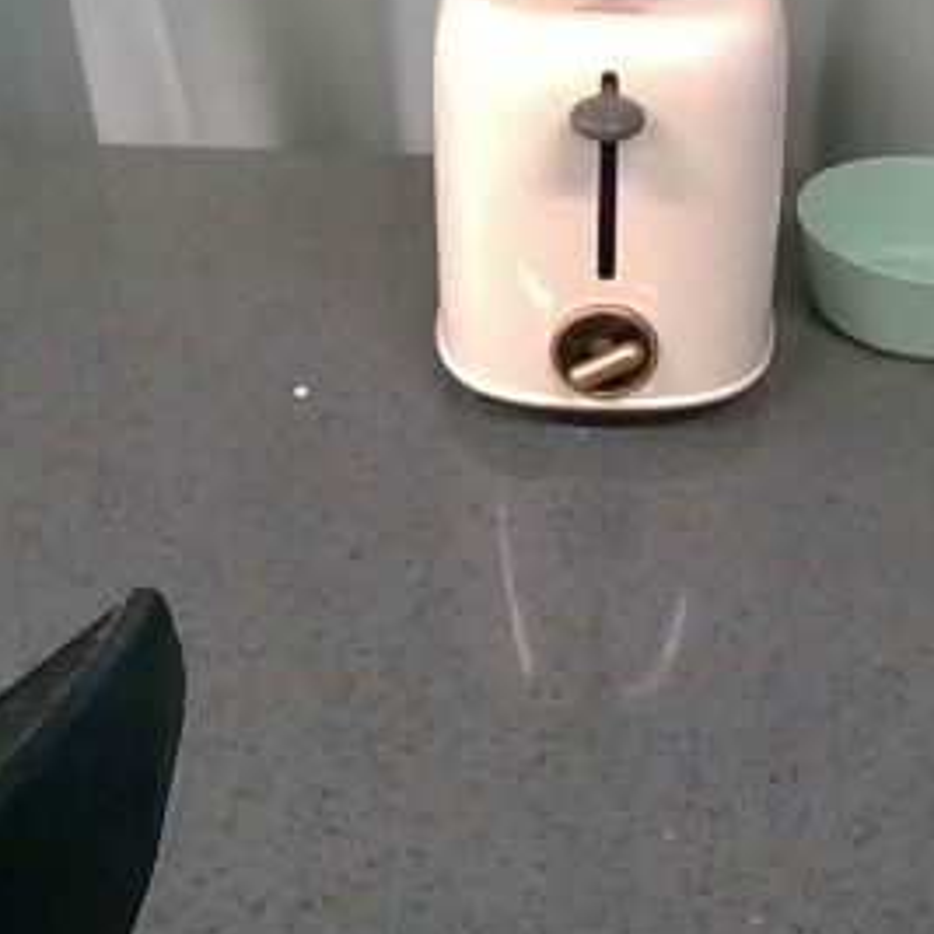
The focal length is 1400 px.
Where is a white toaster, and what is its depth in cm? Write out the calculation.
Position in the image: (613, 110)
Edges: (435, 143), (781, 143)
Size in the image = 781 - 435 = 346 px
True size ~ 12.1 cm
Depth = focal length * true size / size in the image = 1400 * 12.1 / 346 = 49.0 cm
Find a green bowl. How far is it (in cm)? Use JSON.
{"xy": [932, 250], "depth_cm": 66.2}
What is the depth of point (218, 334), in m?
0.61
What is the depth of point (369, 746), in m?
0.40
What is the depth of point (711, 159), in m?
0.47
